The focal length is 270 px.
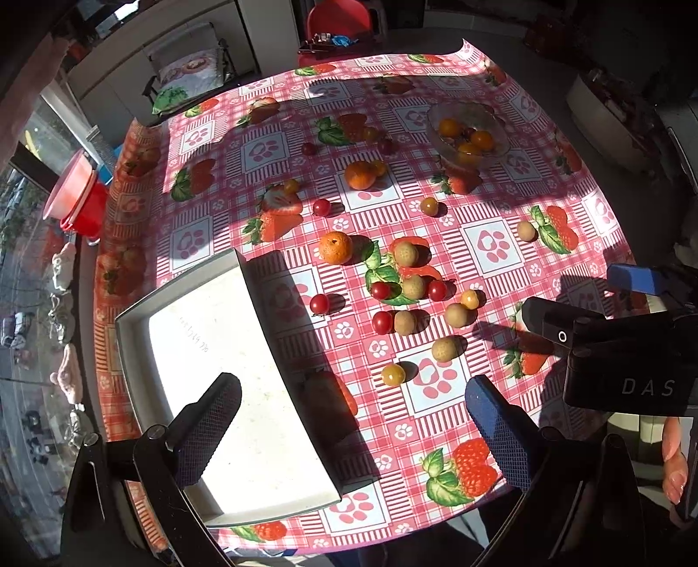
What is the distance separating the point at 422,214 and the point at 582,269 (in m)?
0.258

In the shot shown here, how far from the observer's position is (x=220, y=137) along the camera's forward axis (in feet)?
1.207

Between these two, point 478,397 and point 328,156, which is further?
point 328,156

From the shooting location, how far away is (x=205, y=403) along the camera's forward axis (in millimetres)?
81

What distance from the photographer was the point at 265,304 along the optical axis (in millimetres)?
291

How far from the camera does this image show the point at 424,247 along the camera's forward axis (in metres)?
0.300

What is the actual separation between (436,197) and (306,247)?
6.89 inches

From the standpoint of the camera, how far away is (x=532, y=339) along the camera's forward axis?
0.267 meters

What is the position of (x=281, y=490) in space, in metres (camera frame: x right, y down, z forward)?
(-0.079, 0.215, 0.237)

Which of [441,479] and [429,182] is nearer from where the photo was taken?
[441,479]

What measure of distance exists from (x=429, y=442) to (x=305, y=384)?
0.476 feet

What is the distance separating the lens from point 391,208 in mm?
314

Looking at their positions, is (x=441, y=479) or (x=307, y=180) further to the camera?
(x=307, y=180)

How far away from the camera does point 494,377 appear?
0.853 ft

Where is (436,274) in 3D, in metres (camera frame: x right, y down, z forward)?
(0.095, -0.026, 0.291)

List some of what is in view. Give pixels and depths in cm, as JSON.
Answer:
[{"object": "white tray", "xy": [183, 305], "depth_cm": 29.0}]

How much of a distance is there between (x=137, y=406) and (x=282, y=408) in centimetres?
19.1

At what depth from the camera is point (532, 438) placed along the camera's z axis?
0.203 ft
